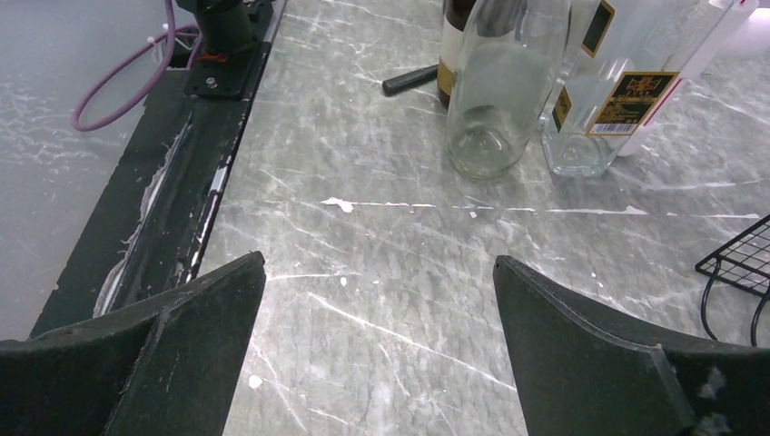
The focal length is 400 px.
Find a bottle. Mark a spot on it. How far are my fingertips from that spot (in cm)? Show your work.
Where the fingertips would meet: at (376, 265), depth ≈ 14.9 cm
Bottle: at (514, 38), depth ≈ 31.7 cm
Forward = object depth - fingertip depth = 31.7 - 14.9 = 16.8 cm
Right of the fingertips ≈ 10.5 cm
Down from the fingertips ≈ -16.2 cm
Distance = √(forward² + right² + down²) = √(16.8² + 10.5² + (-16.2)²) = 25.6 cm
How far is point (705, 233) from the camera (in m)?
0.382
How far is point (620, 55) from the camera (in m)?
0.302
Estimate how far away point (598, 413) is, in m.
0.072
